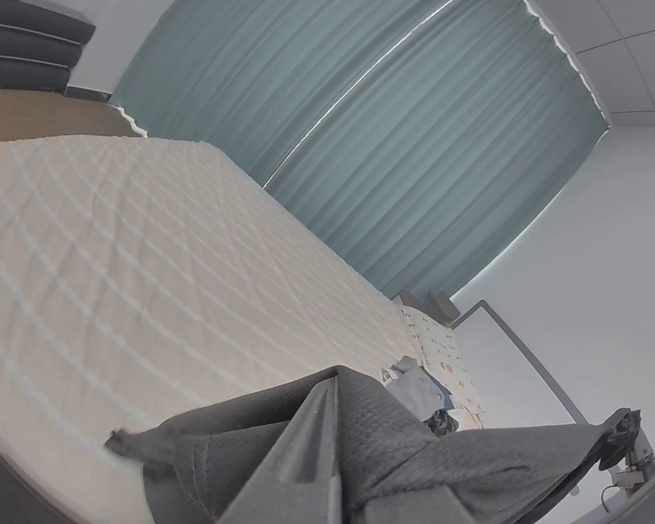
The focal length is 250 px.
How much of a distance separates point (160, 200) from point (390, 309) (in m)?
1.263

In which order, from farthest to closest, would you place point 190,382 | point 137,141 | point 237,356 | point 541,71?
point 541,71 > point 137,141 > point 237,356 > point 190,382

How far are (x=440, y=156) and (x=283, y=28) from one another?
4.712 ft

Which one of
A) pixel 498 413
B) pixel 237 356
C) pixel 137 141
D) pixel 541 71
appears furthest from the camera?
pixel 541 71

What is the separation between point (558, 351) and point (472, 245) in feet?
3.495

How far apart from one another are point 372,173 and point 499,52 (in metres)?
1.375

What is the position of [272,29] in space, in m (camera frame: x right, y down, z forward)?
(-0.405, -1.609, 1.324)

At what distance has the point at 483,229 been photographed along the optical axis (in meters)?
1.748

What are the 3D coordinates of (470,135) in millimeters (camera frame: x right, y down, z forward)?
(1012, -903, 1495)

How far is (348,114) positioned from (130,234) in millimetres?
1518

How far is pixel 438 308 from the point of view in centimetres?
186.6

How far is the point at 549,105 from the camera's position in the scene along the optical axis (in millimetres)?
1317

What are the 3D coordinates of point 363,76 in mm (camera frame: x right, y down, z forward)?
(228, -1236, 1421)

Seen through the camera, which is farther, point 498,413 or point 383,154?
point 383,154

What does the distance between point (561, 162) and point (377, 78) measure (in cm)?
165.6

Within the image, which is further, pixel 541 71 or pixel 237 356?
pixel 541 71

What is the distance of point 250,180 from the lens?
135.6 centimetres

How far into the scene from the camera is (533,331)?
1122 mm

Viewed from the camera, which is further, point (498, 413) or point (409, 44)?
point (409, 44)

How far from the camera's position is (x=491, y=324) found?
1400 mm

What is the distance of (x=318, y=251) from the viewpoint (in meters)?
1.317

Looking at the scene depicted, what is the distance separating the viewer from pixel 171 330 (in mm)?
414

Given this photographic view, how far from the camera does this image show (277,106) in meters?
1.534
